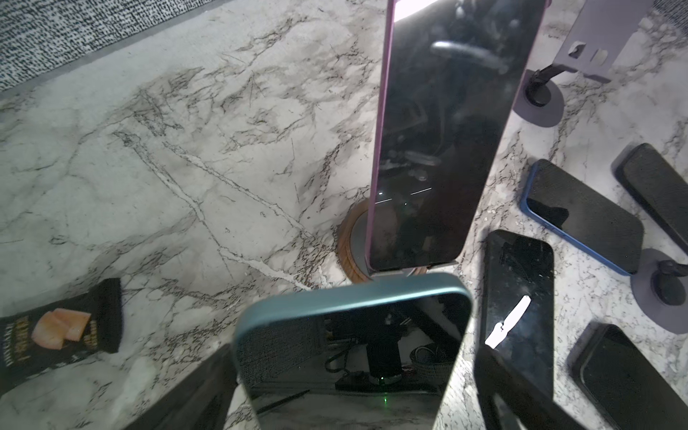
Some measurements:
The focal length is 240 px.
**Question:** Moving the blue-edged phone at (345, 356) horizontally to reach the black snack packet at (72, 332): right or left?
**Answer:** Left.

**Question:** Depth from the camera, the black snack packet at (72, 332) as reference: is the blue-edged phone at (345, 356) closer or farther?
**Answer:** Closer.

